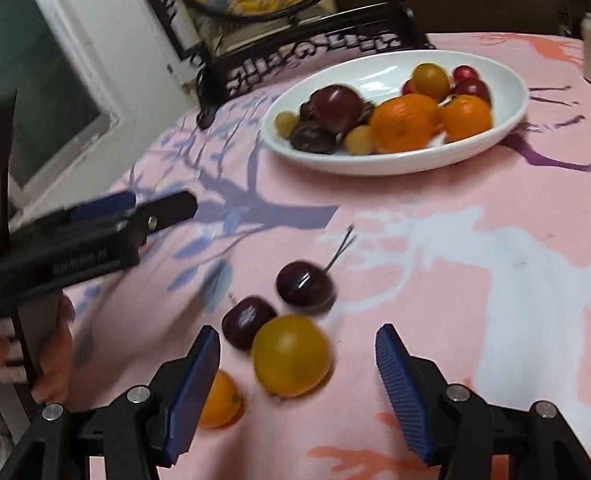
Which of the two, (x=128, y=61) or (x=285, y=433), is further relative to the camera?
(x=128, y=61)

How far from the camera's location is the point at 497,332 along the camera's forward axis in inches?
4.82

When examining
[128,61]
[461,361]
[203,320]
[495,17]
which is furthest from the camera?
[128,61]

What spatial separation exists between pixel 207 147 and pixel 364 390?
374 millimetres

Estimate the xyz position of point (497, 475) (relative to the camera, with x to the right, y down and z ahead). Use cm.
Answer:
(7.8, 9.0, 7.9)

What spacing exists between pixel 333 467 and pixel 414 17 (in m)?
0.519

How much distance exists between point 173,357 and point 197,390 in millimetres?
108

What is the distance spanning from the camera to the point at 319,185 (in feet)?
0.816

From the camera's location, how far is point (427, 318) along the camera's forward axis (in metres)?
0.143

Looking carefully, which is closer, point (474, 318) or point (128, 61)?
point (474, 318)

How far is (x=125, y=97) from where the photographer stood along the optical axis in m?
1.137

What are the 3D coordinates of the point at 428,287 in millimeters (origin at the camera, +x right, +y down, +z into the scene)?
(69, 24, 155)

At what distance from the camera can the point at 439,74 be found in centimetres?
22.2

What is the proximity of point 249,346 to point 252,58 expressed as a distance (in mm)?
476

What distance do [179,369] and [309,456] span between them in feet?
0.237

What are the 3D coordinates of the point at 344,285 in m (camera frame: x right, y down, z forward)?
(0.027, 0.025, 0.177)

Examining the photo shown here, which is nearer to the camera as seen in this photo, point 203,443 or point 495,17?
point 203,443

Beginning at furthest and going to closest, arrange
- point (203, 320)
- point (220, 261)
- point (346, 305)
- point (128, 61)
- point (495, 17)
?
point (128, 61) > point (495, 17) > point (220, 261) > point (203, 320) > point (346, 305)

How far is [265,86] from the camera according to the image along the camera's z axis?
19.92 inches

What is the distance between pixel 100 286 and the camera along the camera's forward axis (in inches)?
10.81

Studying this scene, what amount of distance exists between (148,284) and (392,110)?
23.1cm

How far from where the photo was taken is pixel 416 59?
326 millimetres

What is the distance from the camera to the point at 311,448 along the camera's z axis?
0.382ft
